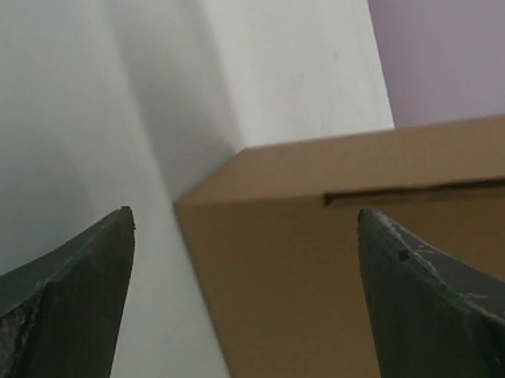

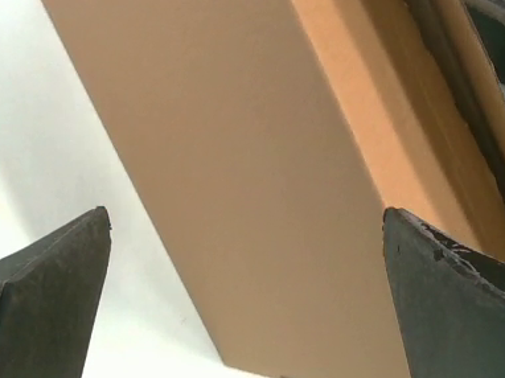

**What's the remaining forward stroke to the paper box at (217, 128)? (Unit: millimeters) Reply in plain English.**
For the fingertips to be even with the paper box at (217, 128), the arm must advance 76 millimetres.

